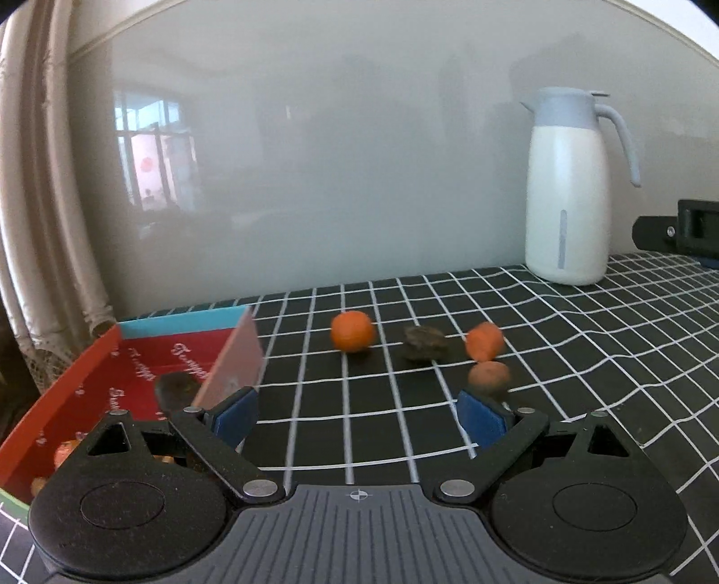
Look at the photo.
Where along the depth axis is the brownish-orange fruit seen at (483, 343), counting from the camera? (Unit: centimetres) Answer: 26.5 centimetres
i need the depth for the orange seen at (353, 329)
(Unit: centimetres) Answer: 29.7 centimetres
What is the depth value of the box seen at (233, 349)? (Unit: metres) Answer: 0.237 metres
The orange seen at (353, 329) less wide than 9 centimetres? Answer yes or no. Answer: Yes
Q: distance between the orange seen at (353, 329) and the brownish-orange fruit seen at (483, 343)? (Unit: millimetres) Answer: 113 millimetres
